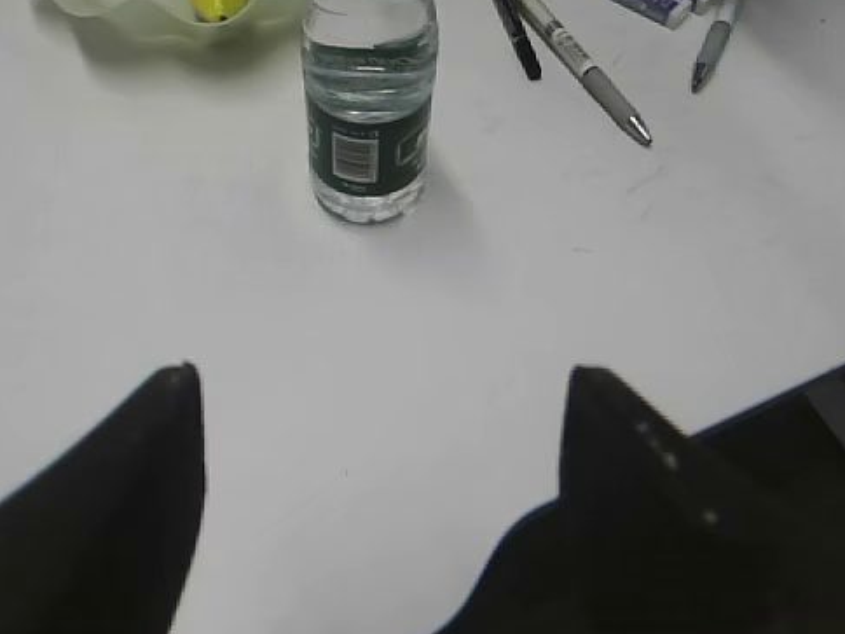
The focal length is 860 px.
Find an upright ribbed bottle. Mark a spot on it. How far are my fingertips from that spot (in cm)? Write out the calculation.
Where the fingertips would meet: pixel (381, 450), depth ≈ 12.0 cm
Upright ribbed bottle: pixel (367, 72), depth ≈ 34.7 cm
Forward = object depth − fingertip depth = 34.7 − 12.0 = 22.7 cm
Right of the fingertips ≈ 0.0 cm
Down from the fingertips ≈ -8.6 cm
Distance = √(forward² + right² + down²) = √(22.7² + 0.0² + (-8.6)²) = 24.3 cm
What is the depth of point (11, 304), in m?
0.40
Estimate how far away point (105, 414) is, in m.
0.36
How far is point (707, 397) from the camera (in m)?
0.37
